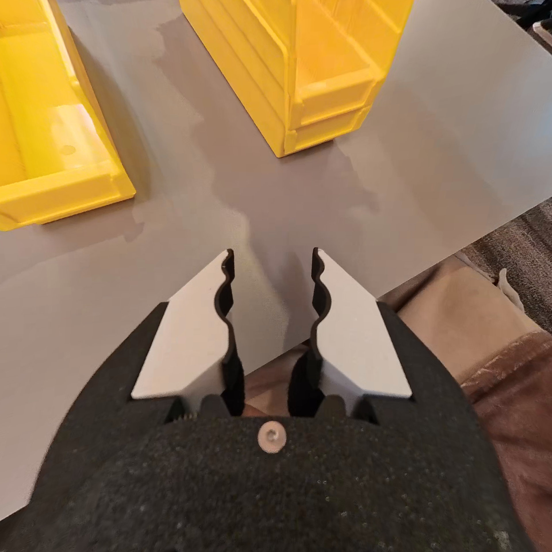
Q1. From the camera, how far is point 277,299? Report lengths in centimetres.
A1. 20.9 centimetres.

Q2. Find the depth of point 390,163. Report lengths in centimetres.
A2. 27.7 centimetres.

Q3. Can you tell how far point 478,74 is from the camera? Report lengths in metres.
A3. 0.355 metres.

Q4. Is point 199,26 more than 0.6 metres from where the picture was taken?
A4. No.

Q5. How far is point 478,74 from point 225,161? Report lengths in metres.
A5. 0.424 metres.

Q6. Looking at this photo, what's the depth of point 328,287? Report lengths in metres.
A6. 0.101 metres.

